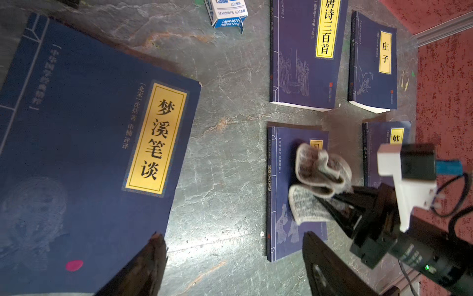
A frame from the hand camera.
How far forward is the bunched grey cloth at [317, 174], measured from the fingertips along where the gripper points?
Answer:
0.145m.
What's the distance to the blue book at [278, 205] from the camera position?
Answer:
0.252m.
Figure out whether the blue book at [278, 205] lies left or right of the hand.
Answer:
Right.
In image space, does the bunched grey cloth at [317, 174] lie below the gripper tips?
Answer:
No.
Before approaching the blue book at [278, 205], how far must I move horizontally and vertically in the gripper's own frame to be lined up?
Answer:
Right 0.067m and down 0.100m.
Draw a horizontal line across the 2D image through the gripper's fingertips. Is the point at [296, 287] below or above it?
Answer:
Below.
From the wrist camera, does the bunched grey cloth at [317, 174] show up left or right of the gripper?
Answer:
Right.
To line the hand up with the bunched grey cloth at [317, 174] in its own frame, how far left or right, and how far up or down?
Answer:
Right 0.126m and down 0.060m.
